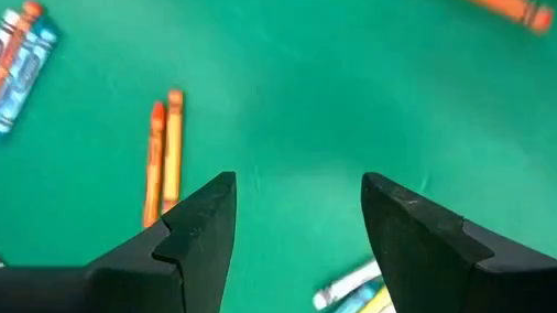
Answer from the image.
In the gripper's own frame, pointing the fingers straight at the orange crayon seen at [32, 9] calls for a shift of 16.7 centimetres left and 4.9 centimetres up.
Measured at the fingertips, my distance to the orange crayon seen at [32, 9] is 22.6 centimetres.
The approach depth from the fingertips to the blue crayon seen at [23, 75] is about 13.5 centimetres.
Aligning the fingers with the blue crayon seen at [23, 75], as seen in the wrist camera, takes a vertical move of 0.8 centimetres up.
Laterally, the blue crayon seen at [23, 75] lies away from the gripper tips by 17.6 centimetres left.
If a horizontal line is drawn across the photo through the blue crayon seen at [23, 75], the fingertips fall below it.
